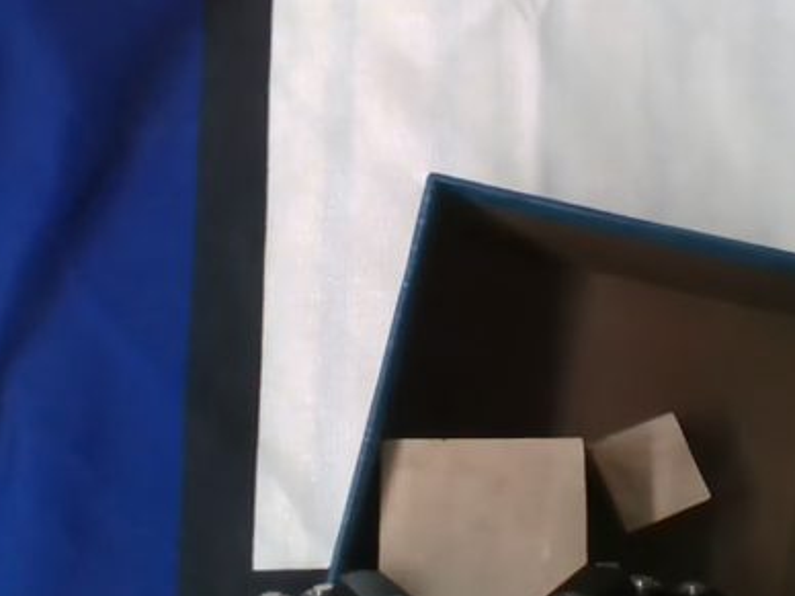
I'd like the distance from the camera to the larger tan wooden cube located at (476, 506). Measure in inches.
Approximately 10.4 inches
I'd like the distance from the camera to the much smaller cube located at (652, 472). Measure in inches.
Approximately 11.7 inches
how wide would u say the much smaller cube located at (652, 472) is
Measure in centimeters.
Approximately 3.0 centimeters
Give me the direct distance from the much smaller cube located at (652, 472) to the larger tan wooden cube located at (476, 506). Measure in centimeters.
Approximately 6.5 centimeters
